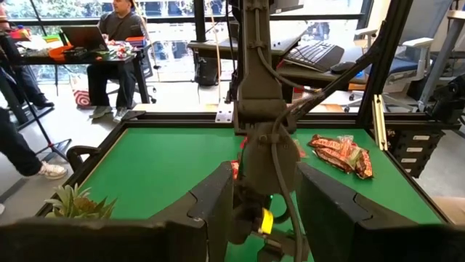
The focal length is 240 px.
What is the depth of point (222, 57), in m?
1.06
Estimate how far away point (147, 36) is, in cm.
215.7
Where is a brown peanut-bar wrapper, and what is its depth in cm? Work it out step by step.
Location: (327, 153)
Endpoints: (316, 148), (352, 168)
Size in the image = √((352 - 316)² + (168 - 148)²) = 41 px
Real size ≈ 9.4 cm
Distance from the camera = focal length × real size / size in the image = 240 × 9.4 / 41 = 55.0 cm
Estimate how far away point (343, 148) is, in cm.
56.0
